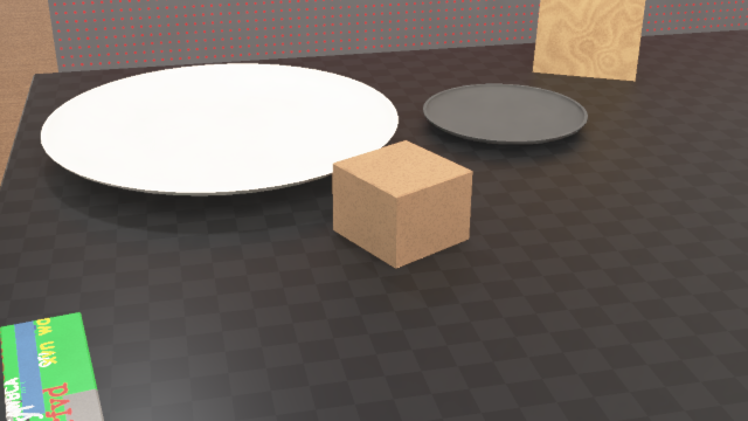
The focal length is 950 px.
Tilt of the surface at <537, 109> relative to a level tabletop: 1°
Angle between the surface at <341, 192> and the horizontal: 90°
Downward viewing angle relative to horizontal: 26°
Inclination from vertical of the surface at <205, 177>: 90°
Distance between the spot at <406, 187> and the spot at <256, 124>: 245 mm
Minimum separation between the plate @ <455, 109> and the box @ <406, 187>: 115 mm
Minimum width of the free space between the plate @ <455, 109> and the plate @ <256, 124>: 30 mm
